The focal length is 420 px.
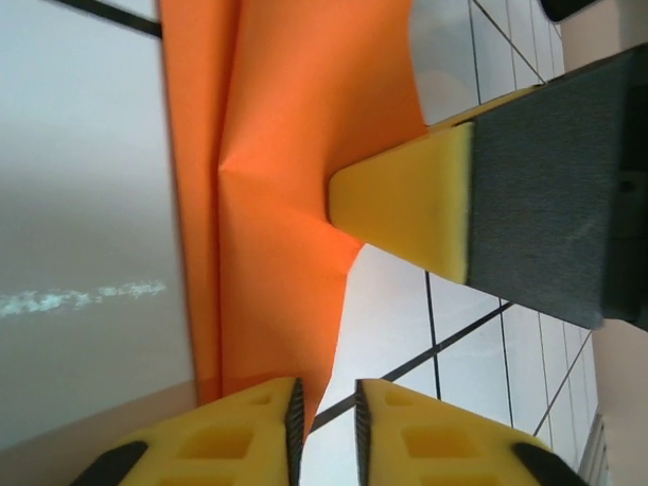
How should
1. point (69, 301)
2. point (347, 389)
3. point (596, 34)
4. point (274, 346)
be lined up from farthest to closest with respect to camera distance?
point (596, 34) → point (347, 389) → point (274, 346) → point (69, 301)

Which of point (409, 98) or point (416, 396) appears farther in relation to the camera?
point (409, 98)

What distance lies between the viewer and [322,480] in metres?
0.120

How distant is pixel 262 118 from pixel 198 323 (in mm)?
50

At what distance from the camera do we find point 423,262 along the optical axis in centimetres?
9.5

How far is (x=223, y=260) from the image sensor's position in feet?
0.316

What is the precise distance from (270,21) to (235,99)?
0.073 feet

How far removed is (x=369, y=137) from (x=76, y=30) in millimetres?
74

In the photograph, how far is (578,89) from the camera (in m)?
0.082

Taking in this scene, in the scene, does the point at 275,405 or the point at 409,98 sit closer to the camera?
the point at 275,405

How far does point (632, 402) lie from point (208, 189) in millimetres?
688

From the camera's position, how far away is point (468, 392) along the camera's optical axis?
8.25 inches

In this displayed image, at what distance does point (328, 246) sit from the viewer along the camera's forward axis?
0.117 meters

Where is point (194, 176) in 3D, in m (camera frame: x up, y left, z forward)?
(0.015, 0.029, 0.093)

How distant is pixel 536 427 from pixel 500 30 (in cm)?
29.9

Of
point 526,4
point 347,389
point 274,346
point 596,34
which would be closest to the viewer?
point 274,346

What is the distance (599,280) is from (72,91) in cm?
11.2

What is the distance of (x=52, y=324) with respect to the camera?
0.070m

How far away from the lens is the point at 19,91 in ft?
0.227

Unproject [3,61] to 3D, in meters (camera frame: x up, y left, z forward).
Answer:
(0.030, 0.052, 0.068)

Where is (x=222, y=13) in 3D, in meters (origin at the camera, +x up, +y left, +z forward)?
(0.055, 0.024, 0.100)

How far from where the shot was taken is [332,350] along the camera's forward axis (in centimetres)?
11.8

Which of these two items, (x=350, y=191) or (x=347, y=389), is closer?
(x=350, y=191)
